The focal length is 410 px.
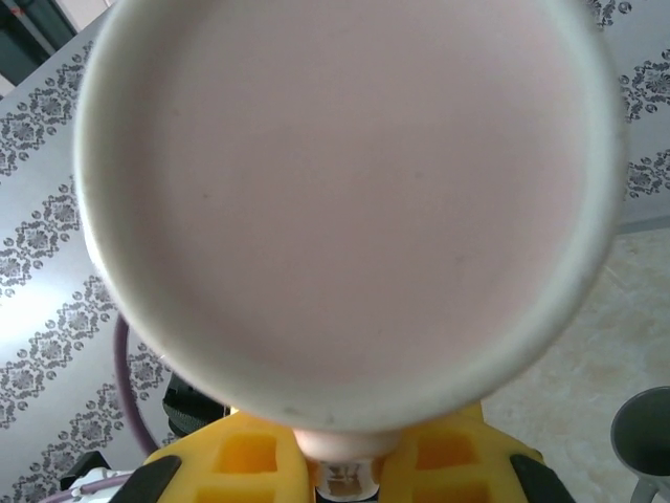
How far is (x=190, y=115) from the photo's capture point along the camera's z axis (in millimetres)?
55

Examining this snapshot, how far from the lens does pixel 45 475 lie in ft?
2.131

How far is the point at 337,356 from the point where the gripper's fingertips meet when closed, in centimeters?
4.7

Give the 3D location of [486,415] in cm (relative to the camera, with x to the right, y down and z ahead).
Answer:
(24.9, 26.3, 67.5)

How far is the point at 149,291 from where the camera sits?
5.3cm

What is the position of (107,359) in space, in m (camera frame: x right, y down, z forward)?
(-0.379, 0.173, 0.679)

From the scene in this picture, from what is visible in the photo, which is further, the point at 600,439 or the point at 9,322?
the point at 9,322

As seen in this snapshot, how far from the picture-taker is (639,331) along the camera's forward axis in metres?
0.542

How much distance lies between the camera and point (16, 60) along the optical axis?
2490 mm

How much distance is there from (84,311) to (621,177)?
30.59 inches

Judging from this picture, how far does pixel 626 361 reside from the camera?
52.8 cm

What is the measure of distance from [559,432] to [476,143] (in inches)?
23.90

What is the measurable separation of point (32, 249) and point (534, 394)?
32.46 inches

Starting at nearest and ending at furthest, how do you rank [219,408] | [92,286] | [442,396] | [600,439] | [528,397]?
1. [442,396]
2. [219,408]
3. [600,439]
4. [528,397]
5. [92,286]

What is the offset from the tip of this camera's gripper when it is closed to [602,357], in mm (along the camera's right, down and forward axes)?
(367, 105, 468)

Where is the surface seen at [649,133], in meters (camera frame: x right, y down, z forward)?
(0.449, -0.174, 0.581)

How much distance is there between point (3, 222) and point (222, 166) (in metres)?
0.797

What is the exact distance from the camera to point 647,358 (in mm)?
504

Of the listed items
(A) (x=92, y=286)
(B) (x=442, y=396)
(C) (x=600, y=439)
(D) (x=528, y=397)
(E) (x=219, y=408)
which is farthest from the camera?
(A) (x=92, y=286)

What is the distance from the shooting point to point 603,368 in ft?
1.799

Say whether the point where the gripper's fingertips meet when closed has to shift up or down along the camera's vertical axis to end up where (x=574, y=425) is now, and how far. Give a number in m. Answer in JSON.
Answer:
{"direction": "down", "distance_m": 0.183}

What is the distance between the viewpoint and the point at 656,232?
0.644 metres

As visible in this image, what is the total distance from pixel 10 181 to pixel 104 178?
2.601ft

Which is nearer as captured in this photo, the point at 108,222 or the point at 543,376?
the point at 108,222

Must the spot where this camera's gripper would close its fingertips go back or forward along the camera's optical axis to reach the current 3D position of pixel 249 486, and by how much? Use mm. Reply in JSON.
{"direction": "back", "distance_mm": 36}

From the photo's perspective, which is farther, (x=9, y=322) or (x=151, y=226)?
(x=9, y=322)

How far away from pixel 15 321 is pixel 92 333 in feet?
0.381
